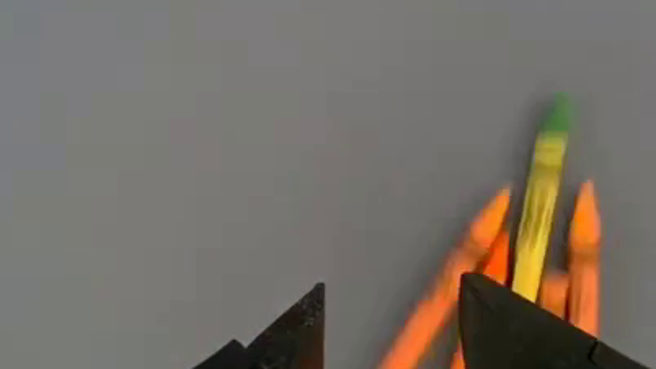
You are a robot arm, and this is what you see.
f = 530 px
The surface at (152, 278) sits 17 cm from the camera.
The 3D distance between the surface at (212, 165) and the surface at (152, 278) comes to 4 cm.
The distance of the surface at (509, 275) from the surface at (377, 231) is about 4 cm.
